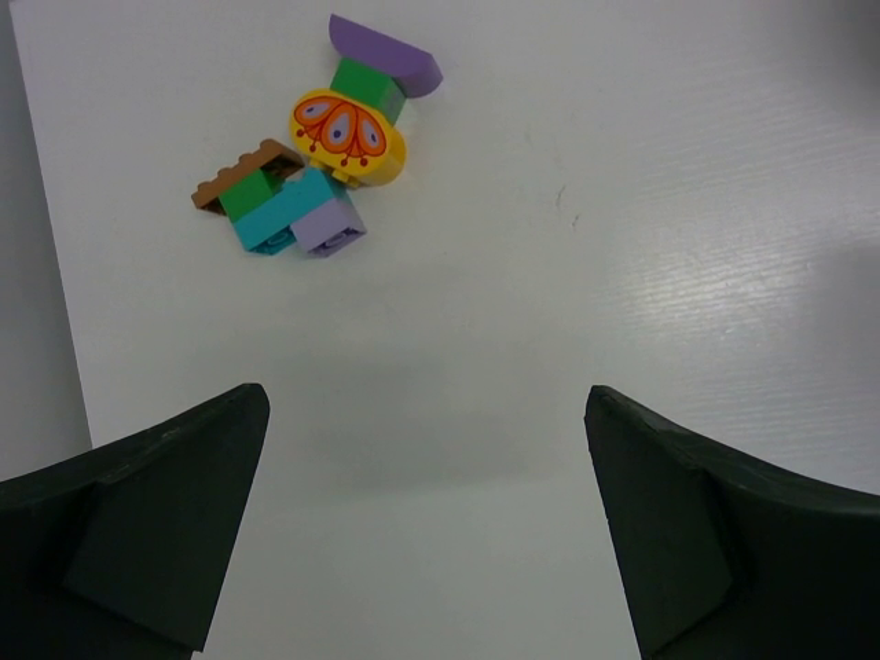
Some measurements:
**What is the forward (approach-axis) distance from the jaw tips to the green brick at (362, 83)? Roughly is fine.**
0.21 meters

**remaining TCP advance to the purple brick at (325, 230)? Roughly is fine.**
0.16 meters

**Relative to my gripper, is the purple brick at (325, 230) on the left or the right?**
left

